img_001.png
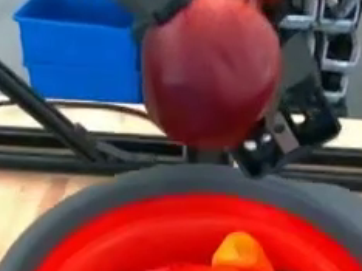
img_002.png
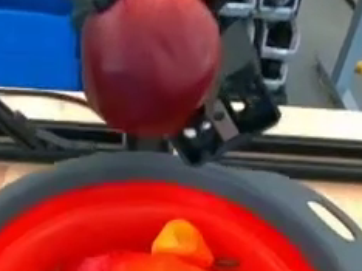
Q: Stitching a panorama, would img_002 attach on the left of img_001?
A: no
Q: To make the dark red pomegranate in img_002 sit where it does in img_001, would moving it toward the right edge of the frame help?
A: yes
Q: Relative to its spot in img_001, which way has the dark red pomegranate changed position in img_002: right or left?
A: left
